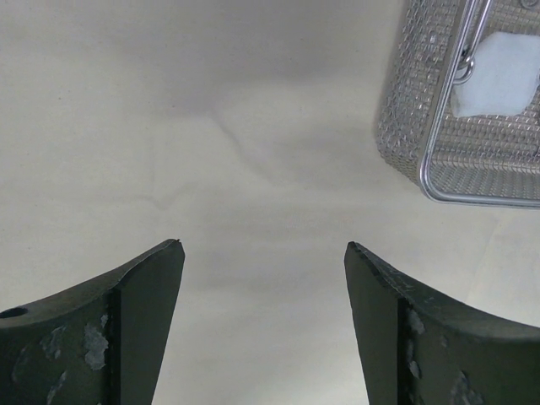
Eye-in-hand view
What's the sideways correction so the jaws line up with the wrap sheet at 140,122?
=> I'd say 7.8 centimeters to the left.
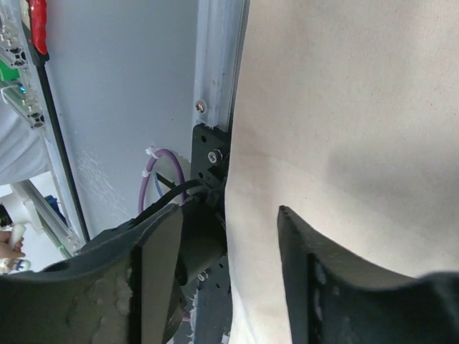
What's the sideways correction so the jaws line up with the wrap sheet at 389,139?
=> I'd say 8.7 centimeters to the right.
